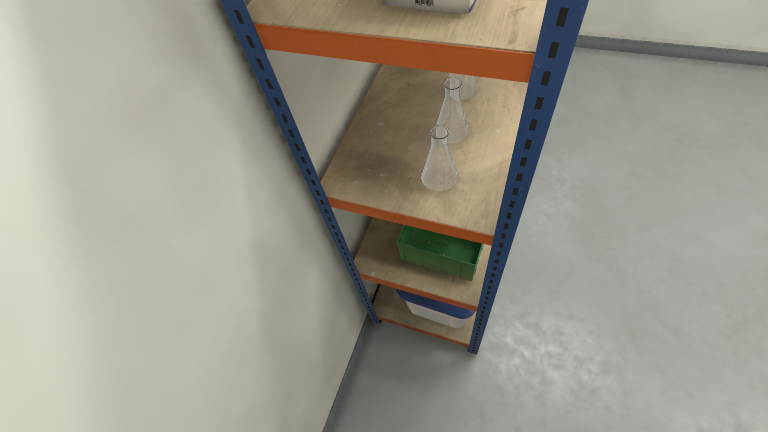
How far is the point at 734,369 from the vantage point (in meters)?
1.459

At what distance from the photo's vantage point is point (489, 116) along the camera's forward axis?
3.217 ft

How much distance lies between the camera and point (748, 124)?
202.0 cm

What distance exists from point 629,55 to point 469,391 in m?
2.156

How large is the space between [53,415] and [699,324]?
194.9cm

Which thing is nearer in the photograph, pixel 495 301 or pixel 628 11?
pixel 495 301

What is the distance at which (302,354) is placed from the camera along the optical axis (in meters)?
1.110

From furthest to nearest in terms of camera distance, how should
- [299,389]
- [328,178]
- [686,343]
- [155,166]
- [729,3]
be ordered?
[729,3]
[686,343]
[299,389]
[328,178]
[155,166]

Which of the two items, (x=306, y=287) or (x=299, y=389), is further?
(x=299, y=389)

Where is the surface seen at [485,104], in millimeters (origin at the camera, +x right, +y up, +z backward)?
(254, 279, -1003)

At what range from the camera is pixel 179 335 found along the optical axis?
62.8 cm

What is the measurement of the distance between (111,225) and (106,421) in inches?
10.70

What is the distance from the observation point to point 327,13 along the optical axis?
543 millimetres

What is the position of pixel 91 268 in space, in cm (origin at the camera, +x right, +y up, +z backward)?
(-33.8, -6.1, -46.3)

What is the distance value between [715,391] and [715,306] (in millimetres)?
333

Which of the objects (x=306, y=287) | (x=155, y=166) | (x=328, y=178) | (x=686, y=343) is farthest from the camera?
(x=686, y=343)

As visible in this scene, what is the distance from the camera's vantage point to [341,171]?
945 mm

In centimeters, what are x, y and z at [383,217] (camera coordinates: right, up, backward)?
(-0.1, -0.3, -90.0)

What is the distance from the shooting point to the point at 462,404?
4.940ft

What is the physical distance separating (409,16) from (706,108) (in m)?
2.318

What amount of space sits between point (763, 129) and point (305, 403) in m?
2.472

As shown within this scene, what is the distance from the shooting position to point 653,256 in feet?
5.638

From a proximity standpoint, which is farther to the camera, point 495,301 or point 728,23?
point 728,23
